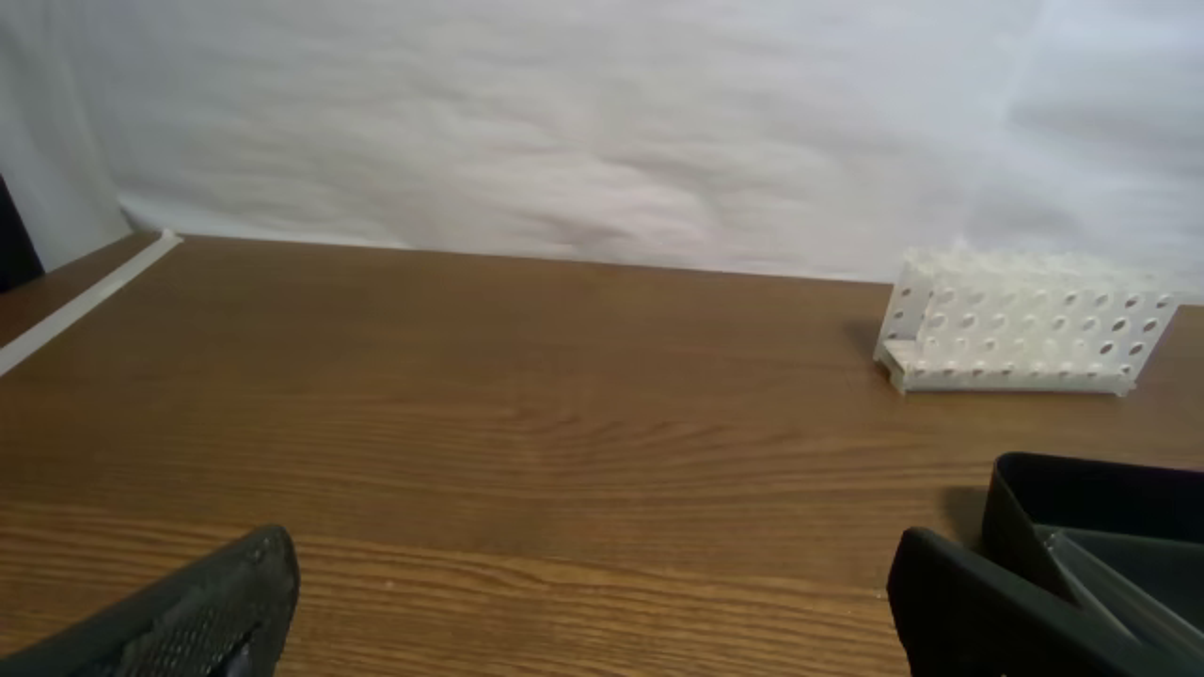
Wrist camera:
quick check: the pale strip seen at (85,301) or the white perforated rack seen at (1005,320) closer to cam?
The white perforated rack.
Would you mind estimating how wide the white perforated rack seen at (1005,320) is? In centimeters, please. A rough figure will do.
10cm.
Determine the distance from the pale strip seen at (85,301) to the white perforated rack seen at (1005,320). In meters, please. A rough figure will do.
0.74m.
